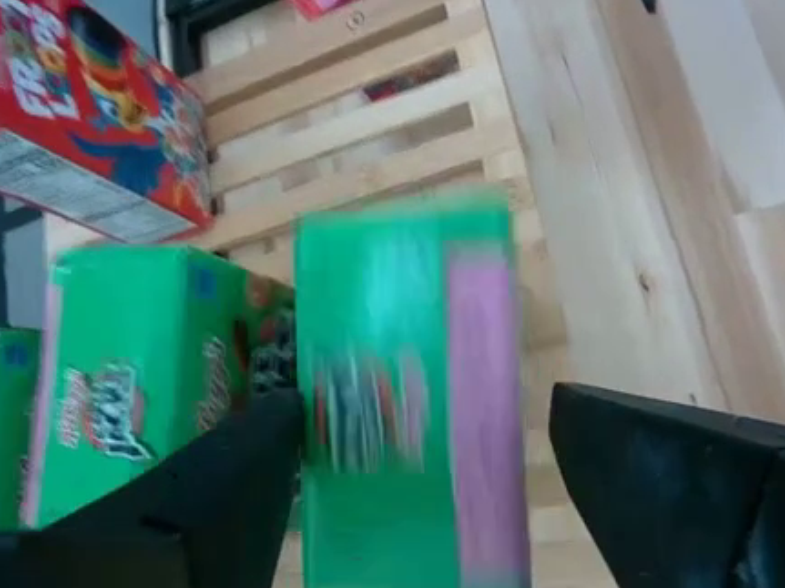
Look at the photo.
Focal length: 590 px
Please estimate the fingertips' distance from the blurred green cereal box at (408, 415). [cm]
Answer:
0.3 centimetres
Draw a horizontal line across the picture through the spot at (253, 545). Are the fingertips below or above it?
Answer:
above
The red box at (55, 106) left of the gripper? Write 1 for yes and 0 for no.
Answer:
1
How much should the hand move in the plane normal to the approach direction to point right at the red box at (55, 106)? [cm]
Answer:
left 11.9 centimetres, then up 5.3 centimetres
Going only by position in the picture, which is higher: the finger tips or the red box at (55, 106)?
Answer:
the red box at (55, 106)
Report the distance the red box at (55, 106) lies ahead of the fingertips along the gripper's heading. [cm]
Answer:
11.9 centimetres
